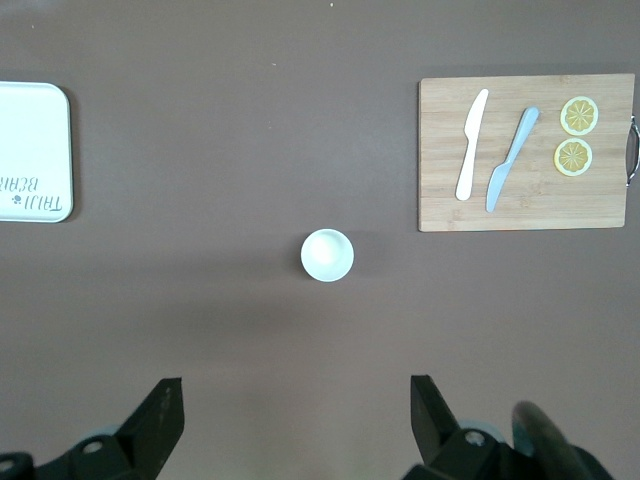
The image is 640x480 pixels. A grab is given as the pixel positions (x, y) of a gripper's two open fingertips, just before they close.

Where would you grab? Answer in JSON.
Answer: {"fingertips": [[298, 252], [356, 251]]}

